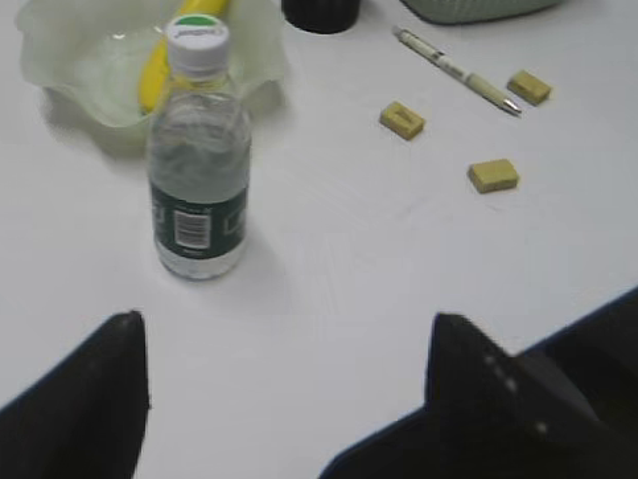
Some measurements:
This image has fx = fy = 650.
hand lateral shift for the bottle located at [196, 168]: Left 0.044 m.
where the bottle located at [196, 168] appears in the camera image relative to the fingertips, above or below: Above.
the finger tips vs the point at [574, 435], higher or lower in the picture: Higher.
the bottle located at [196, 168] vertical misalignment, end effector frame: Down 0.040 m.
